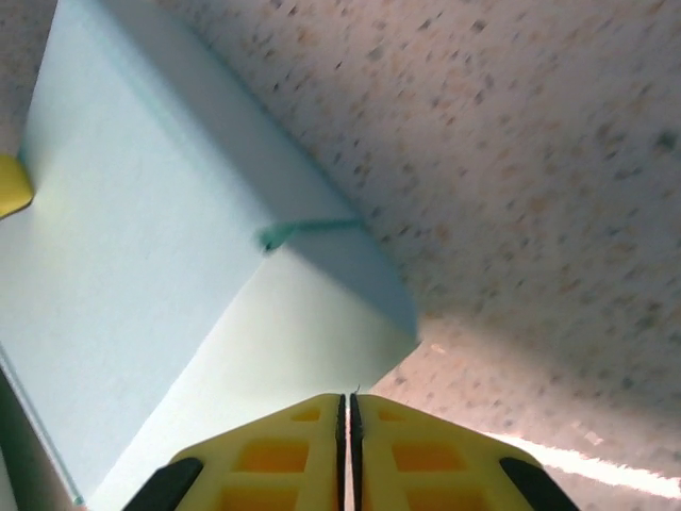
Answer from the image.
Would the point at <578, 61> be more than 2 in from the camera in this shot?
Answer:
Yep
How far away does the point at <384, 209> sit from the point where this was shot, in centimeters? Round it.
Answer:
Approx. 12 cm
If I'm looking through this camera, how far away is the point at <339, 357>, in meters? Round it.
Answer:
Approx. 0.11 m
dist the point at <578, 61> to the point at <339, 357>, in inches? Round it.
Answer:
Approx. 3 in
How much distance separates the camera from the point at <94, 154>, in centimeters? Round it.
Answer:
Approx. 12 cm
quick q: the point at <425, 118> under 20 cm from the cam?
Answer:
Yep
